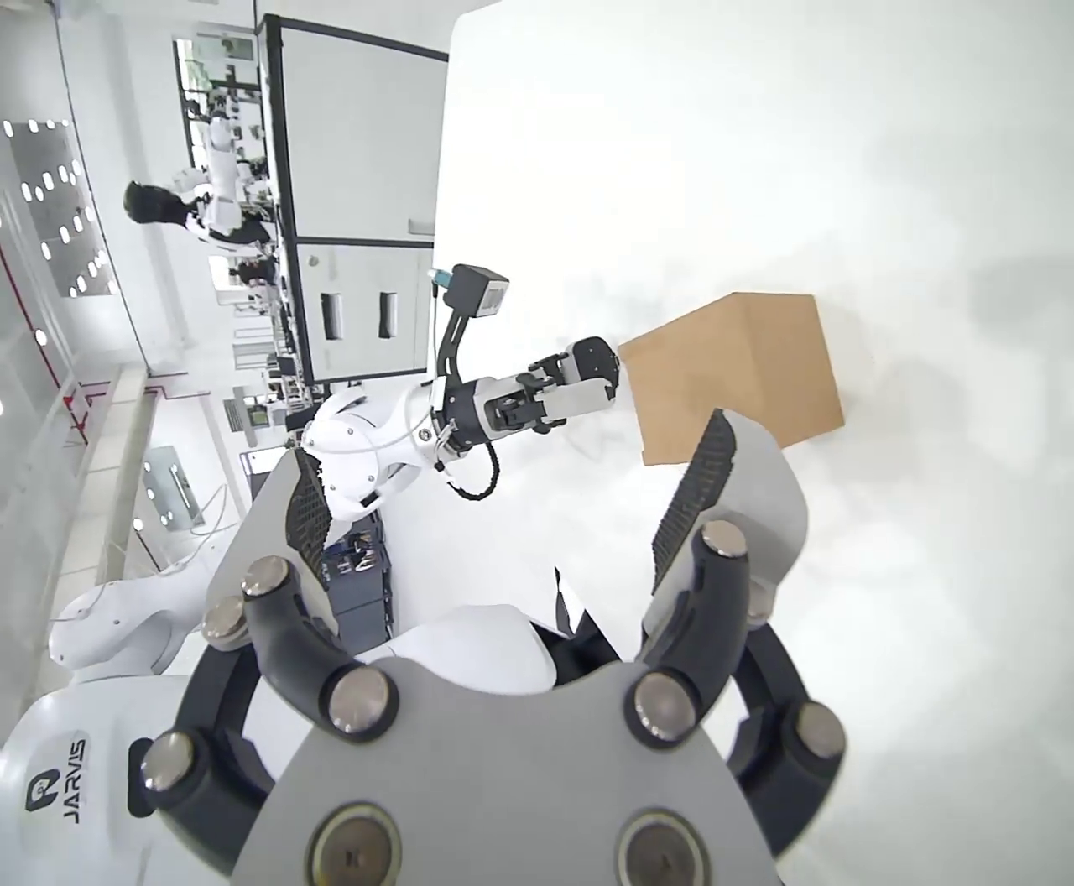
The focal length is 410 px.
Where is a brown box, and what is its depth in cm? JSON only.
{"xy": [751, 355], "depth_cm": 19.8}
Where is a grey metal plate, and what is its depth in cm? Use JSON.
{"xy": [493, 789], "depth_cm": 5.0}
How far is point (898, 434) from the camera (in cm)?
20.6
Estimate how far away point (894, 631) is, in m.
0.220
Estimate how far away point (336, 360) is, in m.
1.035
